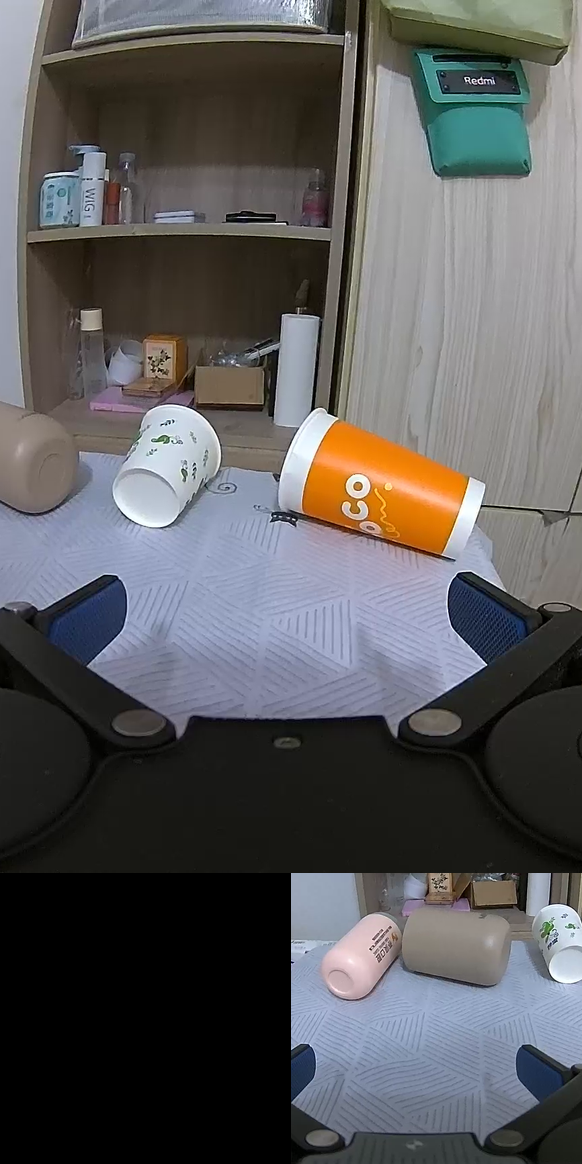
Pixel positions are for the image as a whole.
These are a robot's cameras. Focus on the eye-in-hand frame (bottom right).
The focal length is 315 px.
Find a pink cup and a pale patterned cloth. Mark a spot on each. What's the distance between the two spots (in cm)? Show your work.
Pink cup: at (362, 960), depth ≈ 30.6 cm
Pale patterned cloth: at (450, 1043), depth ≈ 26.2 cm
Difference in the image plane ≈ 10.9 cm
Depth difference = 30.6 - 26.2 = 4.4 cm
Distance = √(difference in the image plane² + depth difference²) = √(10.9² + 4.4²) = 11.8 cm
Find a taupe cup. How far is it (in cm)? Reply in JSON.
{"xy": [455, 949], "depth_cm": 31.3}
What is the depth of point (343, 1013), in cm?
31.1
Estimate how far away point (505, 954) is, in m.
0.319
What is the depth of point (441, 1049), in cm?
25.6
